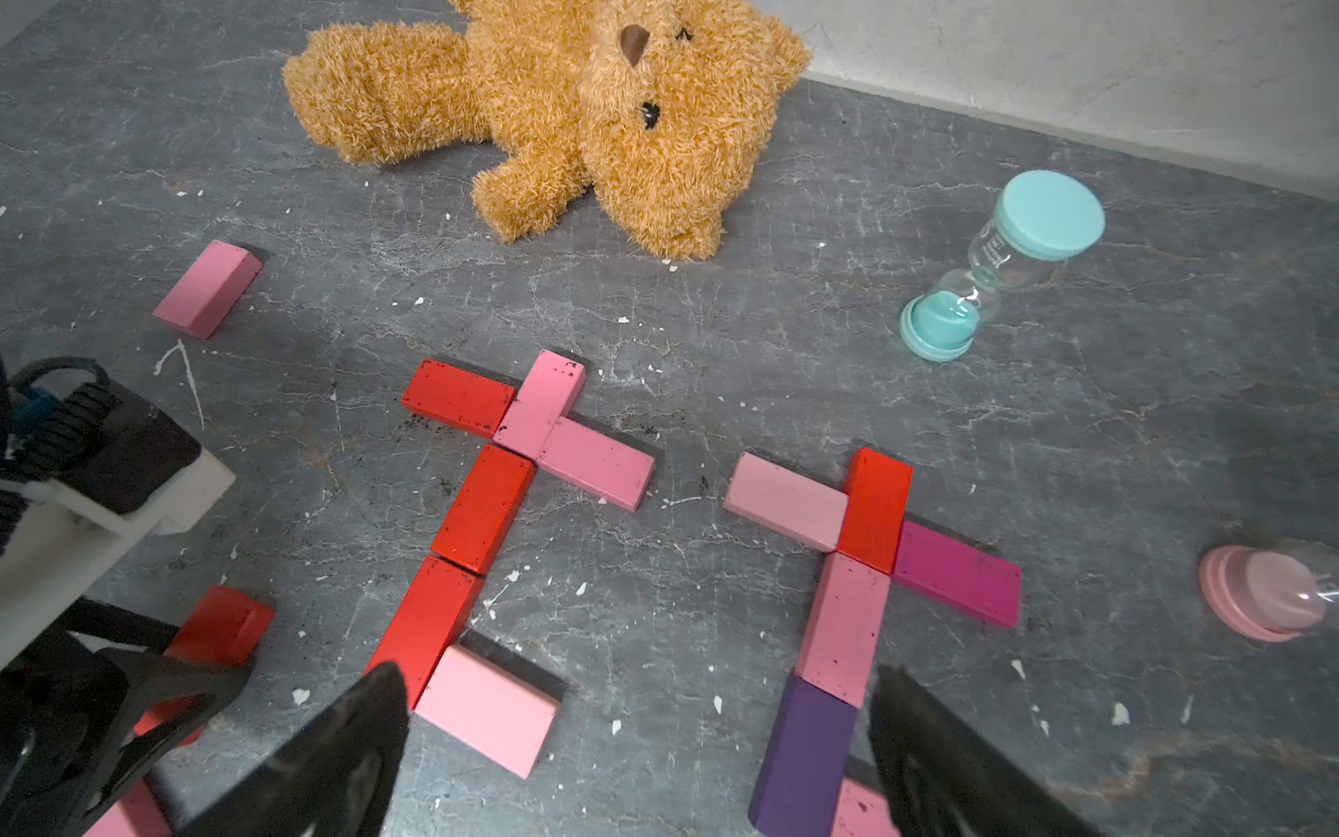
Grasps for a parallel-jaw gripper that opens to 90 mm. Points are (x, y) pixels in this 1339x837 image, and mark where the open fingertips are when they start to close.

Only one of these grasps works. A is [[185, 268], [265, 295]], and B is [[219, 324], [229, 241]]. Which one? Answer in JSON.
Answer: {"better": "A", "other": "finger_hits_object"}

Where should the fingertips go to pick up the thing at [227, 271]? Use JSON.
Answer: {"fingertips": [[152, 303], [248, 326]]}

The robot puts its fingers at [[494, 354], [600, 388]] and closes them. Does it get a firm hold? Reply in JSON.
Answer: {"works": false, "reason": "off_balance"}

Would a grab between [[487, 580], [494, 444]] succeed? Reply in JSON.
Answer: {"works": false, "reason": "too_narrow"}

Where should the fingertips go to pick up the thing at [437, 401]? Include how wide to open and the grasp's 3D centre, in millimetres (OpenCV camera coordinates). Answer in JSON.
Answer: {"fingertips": [[432, 489], [551, 528]], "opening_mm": 71, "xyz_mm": [-85, 46, 260]}

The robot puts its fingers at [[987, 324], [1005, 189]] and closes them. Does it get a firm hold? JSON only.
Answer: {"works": true}

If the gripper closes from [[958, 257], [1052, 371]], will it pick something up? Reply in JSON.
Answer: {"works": false, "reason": "finger_hits_object"}

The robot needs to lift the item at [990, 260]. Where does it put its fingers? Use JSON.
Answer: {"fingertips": [[953, 216], [1065, 298]]}

